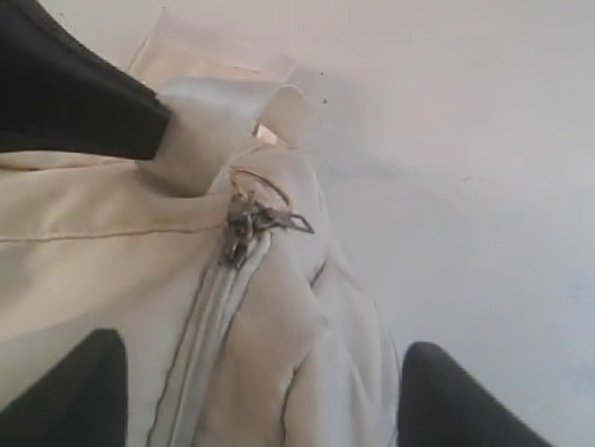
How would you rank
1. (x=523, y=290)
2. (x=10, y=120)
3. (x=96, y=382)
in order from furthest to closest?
1. (x=523, y=290)
2. (x=10, y=120)
3. (x=96, y=382)

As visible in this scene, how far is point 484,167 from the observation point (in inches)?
17.17

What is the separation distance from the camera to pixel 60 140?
235mm

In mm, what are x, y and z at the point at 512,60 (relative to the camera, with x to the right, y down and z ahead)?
(143, -109, 463)

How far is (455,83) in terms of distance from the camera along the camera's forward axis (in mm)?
458

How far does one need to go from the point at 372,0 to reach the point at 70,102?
0.311 metres

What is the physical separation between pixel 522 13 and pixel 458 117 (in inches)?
3.70

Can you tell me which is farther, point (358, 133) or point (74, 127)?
point (358, 133)

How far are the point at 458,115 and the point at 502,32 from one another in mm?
72

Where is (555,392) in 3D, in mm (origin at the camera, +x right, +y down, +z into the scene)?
(141, 92, 387)

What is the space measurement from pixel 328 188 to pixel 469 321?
116 mm

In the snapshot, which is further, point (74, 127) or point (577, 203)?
point (577, 203)

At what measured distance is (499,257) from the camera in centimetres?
41.5

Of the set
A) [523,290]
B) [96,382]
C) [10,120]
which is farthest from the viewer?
[523,290]

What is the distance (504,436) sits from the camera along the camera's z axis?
0.089 m

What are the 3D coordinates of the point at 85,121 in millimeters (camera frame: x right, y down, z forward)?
(-73, -35, 233)

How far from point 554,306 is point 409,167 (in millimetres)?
117

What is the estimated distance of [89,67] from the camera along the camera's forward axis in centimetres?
22.5

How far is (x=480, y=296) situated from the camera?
407mm

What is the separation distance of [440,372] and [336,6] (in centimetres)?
41.6

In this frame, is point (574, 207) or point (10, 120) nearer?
point (10, 120)

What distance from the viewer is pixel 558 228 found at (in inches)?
16.56

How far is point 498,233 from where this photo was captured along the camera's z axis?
0.420m
